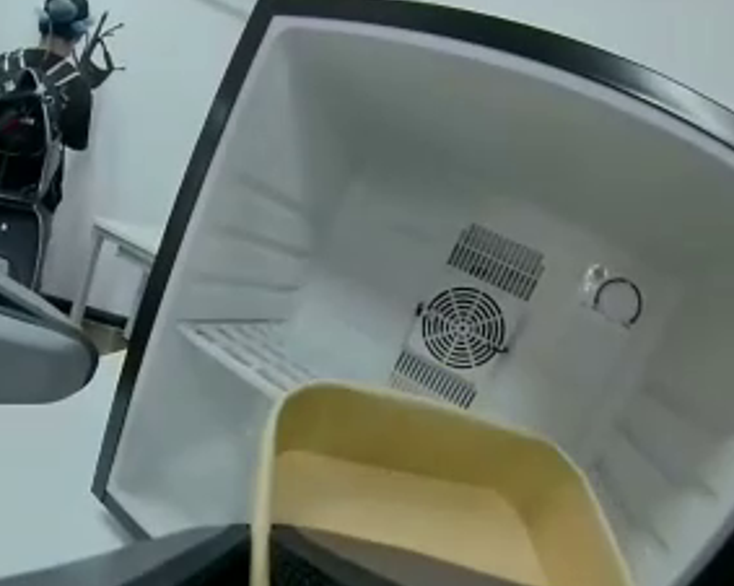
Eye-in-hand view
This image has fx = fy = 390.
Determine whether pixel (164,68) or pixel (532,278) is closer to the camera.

pixel (532,278)

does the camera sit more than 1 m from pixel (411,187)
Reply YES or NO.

NO.

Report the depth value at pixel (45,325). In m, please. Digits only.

0.113

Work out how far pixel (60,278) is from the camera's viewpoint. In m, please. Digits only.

1.938

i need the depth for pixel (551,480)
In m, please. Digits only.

0.176

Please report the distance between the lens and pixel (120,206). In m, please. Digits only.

2.024

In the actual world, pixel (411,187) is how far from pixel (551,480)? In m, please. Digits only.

0.324

